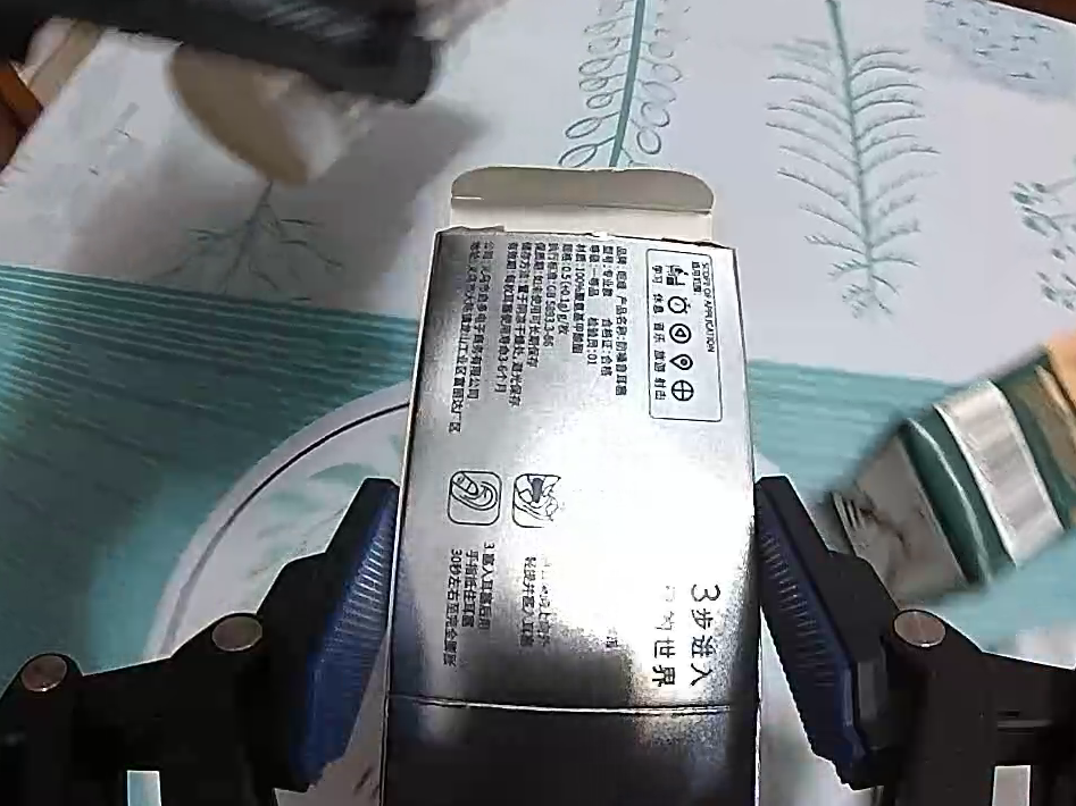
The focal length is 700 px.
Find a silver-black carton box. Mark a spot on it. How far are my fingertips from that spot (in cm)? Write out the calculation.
Where the fingertips would meet: pixel (578, 509), depth: about 12.9 cm
Silver-black carton box: pixel (576, 512), depth: about 12.2 cm
Ahead = object depth - fingertip depth = 12.2 - 12.9 = -0.7 cm
Right of the fingertips: about 0.0 cm
Down from the fingertips: about -0.1 cm
Distance = sqrt(ahead^2 + right^2 + down^2) = sqrt((-0.7)^2 + 0.0^2 + (-0.1)^2) = 0.7 cm
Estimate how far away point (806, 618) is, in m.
0.097
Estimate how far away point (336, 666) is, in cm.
9.0
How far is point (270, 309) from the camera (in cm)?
22.1
